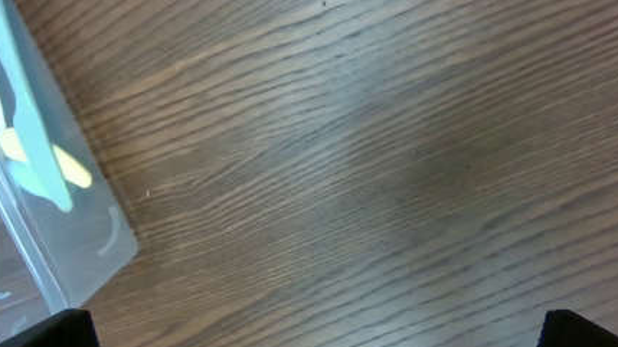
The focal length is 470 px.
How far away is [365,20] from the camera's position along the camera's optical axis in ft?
0.892

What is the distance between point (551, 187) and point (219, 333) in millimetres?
239

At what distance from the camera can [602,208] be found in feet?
0.892

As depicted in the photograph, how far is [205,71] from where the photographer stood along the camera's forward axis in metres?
0.295

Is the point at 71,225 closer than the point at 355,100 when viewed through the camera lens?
No

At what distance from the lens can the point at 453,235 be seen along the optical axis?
291 mm

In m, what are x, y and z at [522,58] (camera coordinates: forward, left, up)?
(0.262, -0.120, 0.065)

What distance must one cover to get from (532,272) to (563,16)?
0.151 m

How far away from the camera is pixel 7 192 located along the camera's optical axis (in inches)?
9.07

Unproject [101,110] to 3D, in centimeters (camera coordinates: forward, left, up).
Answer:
(31.3, 14.0, 4.3)

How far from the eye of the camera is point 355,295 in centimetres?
31.0

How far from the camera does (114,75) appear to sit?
12.05 inches

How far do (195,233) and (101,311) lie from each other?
0.102 meters

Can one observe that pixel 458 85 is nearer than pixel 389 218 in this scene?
Yes

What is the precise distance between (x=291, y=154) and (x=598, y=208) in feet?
0.608

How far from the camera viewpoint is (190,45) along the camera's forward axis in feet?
0.961

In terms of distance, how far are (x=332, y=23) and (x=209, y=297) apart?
0.202 metres

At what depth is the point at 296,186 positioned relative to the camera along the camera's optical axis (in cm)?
30.1

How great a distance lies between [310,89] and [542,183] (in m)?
0.149

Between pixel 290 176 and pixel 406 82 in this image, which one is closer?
pixel 406 82

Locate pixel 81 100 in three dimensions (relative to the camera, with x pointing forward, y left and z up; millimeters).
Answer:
(314, 154, 50)
